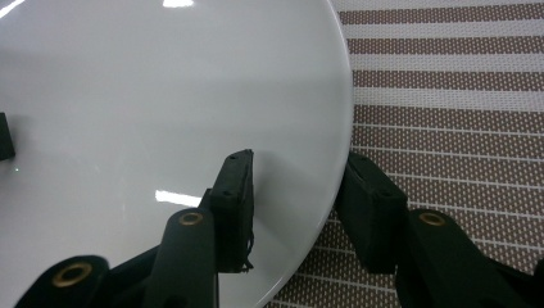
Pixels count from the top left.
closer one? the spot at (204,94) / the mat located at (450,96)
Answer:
The spot at (204,94).
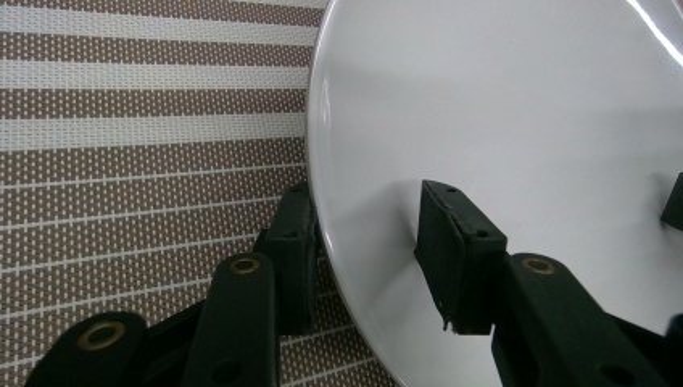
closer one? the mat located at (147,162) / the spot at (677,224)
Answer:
The mat located at (147,162).
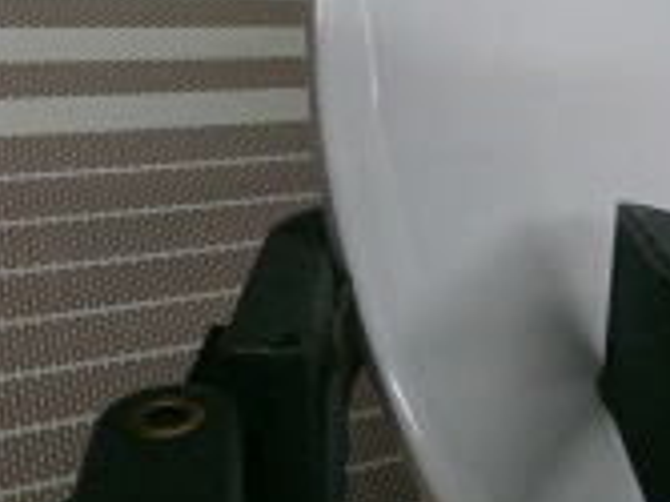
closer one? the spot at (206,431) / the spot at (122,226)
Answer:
The spot at (206,431).
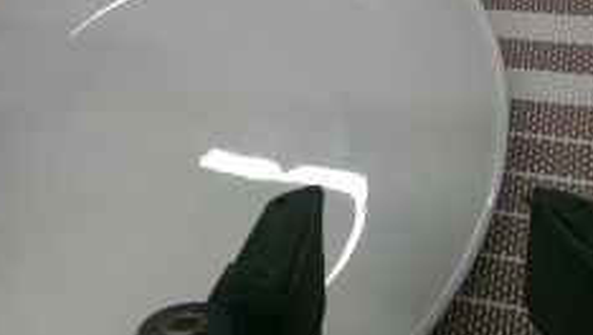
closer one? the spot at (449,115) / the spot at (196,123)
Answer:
The spot at (449,115).
